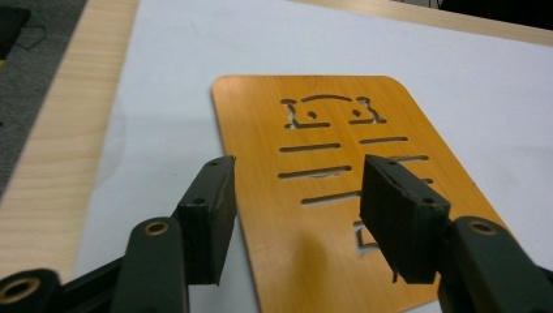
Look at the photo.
Measured from the camera, the spot at pixel <434, 55> is 260 millimeters away.
Measured from the camera, the farther of the spot at pixel <281, 71> and the spot at pixel <129, 145> is the spot at pixel <281, 71>.
The spot at pixel <20, 194> and the spot at pixel <200, 64> differ in depth, and the closer of them is the spot at pixel <20, 194>.
The spot at pixel <347, 119> sits 175 millimeters from the camera.
Between the spot at pixel <281, 71> and the spot at pixel <129, 145>, the distance is 107 millimeters.
